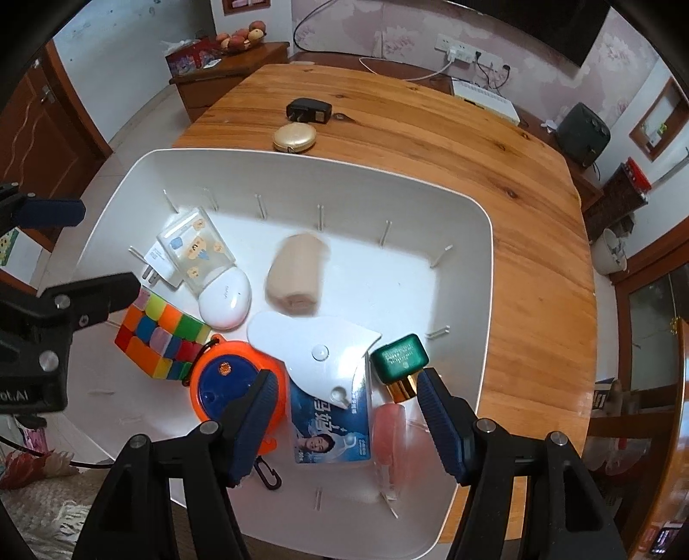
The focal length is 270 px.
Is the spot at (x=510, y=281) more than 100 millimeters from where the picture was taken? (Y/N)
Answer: Y.
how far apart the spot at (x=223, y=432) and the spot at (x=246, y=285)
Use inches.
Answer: 5.9
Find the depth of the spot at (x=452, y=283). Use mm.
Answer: 196
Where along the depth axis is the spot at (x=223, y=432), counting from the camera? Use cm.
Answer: 7.1
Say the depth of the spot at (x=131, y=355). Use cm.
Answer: 14.3
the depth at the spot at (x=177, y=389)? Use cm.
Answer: 18.6
